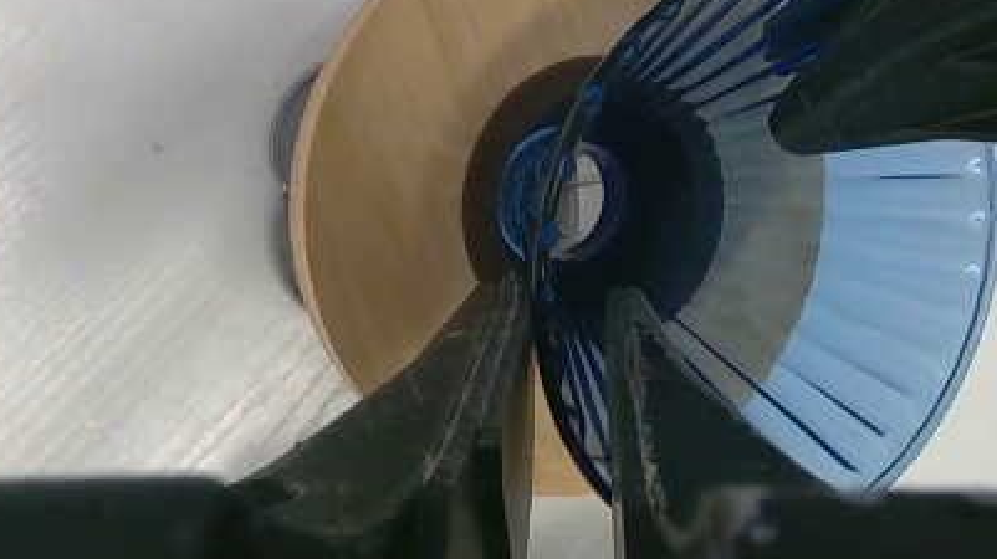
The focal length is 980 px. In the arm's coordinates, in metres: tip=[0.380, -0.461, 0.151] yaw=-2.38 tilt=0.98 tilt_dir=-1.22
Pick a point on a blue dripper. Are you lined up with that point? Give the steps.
Blue dripper: at (854, 304)
Where the gripper would land if lowered straight down: (485, 271)
Gap right in the image ≈ 0.063 m
Gap up in the image ≈ -0.006 m
Image right, in the arm's axes = (cos(yaw), sin(yaw)) = (cos(-2.38), sin(-2.38)) = (-0.724, -0.690)
Image up, in the arm's axes = (-sin(yaw), cos(yaw)) = (0.690, -0.724)
Move = gap right · image right + gap up · image up = 0.063 · (-0.724, -0.690) + (-0.006) · (0.690, -0.724) = (-0.050, -0.039) m
Goal = tip + move = (0.380, -0.461) + (-0.050, -0.039) = (0.330, -0.500) m
Distance to move = √((-0.050)² + (-0.039)²) = 0.063 m
Lined up (within 0.02 m)? 0.063 ≥ 0.02, so no
